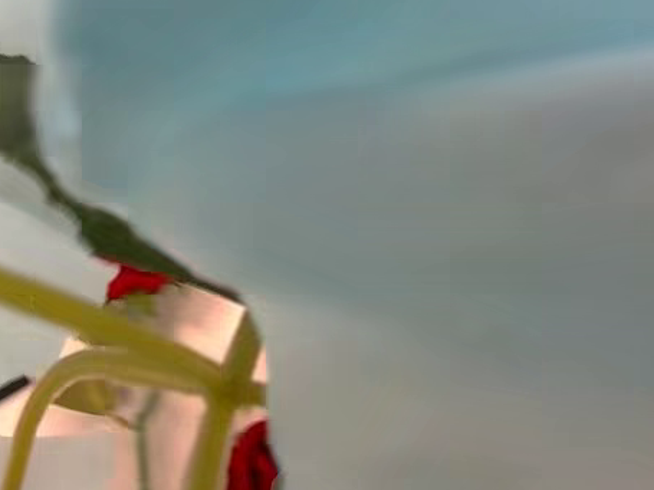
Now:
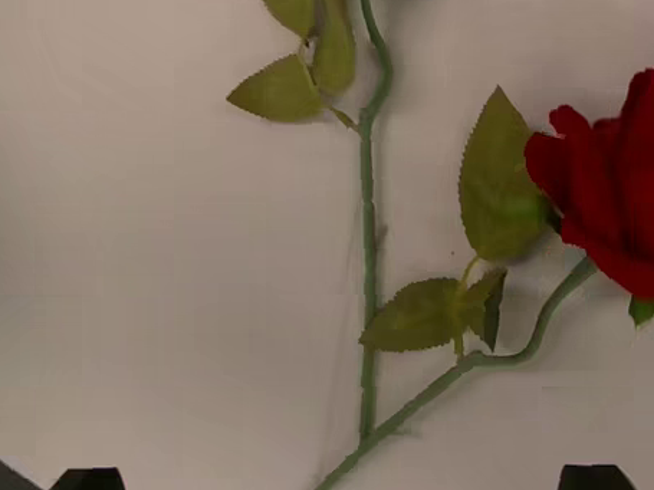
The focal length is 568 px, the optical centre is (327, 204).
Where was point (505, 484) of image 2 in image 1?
out of view
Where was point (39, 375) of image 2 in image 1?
out of view
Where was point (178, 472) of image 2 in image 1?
out of view
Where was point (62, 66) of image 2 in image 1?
out of view
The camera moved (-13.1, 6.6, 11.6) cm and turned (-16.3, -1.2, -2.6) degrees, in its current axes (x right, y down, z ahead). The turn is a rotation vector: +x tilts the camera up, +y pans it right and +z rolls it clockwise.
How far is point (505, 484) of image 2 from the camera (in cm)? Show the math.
Same point in image 1: out of view, so can't triangulate
Depth ≈ 26.2 cm
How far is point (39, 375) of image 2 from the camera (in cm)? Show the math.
Same point in image 1: out of view, so can't triangulate
Depth ≈ 44.0 cm
